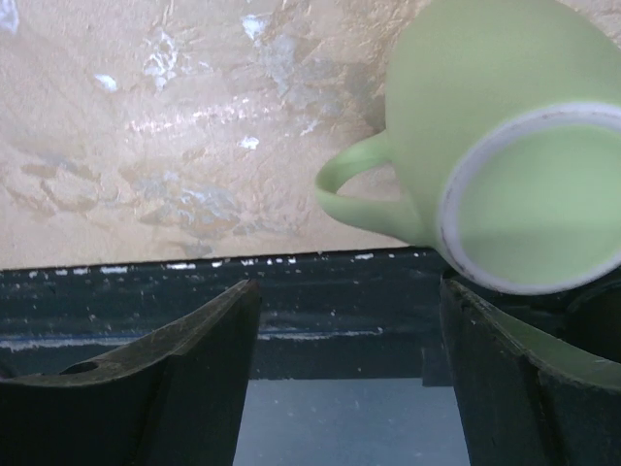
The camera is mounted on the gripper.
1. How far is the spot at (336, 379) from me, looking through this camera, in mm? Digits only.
307
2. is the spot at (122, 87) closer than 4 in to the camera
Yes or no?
no
